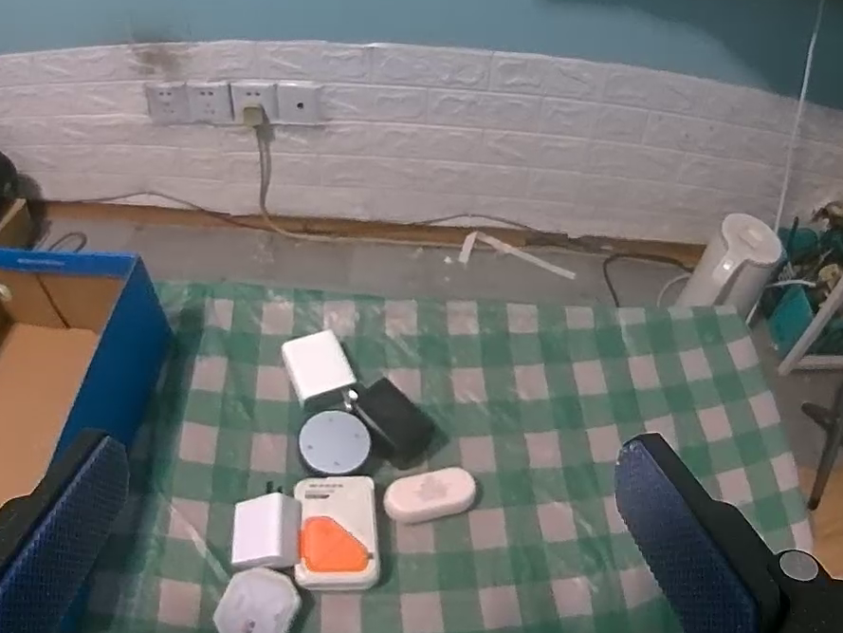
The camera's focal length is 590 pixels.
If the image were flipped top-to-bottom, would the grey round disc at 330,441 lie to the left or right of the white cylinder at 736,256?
Left.
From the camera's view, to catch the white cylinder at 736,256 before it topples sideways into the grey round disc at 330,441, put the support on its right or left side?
Left.
